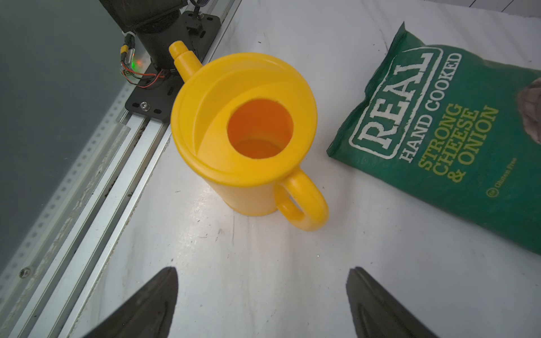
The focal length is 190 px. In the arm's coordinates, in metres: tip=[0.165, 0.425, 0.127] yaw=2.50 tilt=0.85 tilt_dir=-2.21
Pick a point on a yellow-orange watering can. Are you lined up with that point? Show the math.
Yellow-orange watering can: pixel (245, 111)
Where the gripper would land, going straight down: (262, 263)
Offset right in the picture ≈ -0.014 m
Offset up in the picture ≈ 0.093 m
Picture right, in the arm's axes = (cos(yaw), sin(yaw)) = (cos(2.50), sin(2.50)) = (-0.801, 0.598)
Picture up, in the arm's axes = (-sin(yaw), cos(yaw)) = (-0.598, -0.801)
Move = offset right × picture right + offset up × picture up = -0.014 × (-0.801, 0.598) + 0.093 × (-0.598, -0.801) = (-0.044, -0.083) m
Target = tip + move = (0.165, 0.425) + (-0.044, -0.083) = (0.121, 0.342) m
Distance to move = √((-0.044)² + (-0.083)²) = 0.094 m
Lined up (within 0.02 m)? 0.094 ≥ 0.02, so no
